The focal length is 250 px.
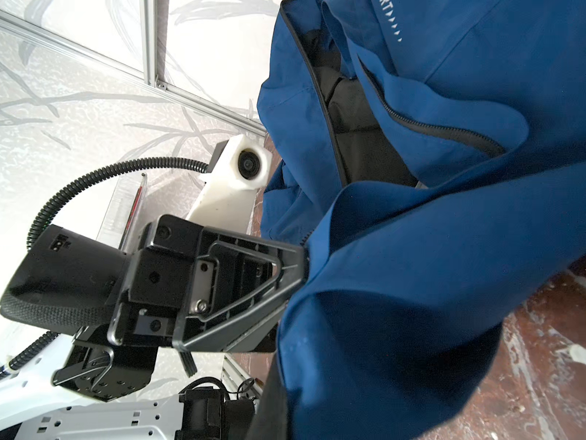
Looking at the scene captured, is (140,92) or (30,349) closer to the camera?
(30,349)

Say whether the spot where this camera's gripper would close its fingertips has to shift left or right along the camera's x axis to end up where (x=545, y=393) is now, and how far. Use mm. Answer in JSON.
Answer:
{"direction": "right", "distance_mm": 162}

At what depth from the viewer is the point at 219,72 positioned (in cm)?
73.7

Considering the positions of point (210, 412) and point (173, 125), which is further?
point (173, 125)

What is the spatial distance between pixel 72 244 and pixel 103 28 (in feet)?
2.551

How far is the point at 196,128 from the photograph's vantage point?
849 mm

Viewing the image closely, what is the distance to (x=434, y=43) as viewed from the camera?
0.183 metres

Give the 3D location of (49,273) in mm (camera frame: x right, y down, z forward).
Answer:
(-151, 31, 150)

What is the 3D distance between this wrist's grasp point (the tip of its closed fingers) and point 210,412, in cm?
43.0

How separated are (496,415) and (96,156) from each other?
0.929 meters

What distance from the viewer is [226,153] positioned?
0.182 meters

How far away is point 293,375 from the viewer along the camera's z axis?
7.6cm

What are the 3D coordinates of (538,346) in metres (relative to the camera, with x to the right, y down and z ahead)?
(0.161, 0.078, 0.165)

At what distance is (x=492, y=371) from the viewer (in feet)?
0.597

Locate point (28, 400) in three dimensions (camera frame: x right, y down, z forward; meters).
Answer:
(-0.236, 0.150, 0.214)

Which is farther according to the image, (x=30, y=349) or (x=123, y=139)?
(x=123, y=139)

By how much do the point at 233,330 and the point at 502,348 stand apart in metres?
0.194

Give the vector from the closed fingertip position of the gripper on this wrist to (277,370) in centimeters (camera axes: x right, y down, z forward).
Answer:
(-0.2, -0.6, -1.4)

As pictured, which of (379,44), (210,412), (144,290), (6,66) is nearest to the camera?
(144,290)

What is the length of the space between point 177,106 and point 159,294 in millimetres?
863

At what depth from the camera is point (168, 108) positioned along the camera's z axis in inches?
32.12

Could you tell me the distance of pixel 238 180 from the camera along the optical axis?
182 millimetres

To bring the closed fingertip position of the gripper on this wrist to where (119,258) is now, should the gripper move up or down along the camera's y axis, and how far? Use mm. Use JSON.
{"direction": "up", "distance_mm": 26}

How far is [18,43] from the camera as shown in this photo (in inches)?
25.98

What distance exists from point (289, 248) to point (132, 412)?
0.450 m

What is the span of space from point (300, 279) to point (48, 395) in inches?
10.70

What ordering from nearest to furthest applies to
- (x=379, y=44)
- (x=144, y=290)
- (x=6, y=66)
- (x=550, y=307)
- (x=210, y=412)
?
(x=144, y=290) → (x=550, y=307) → (x=379, y=44) → (x=210, y=412) → (x=6, y=66)
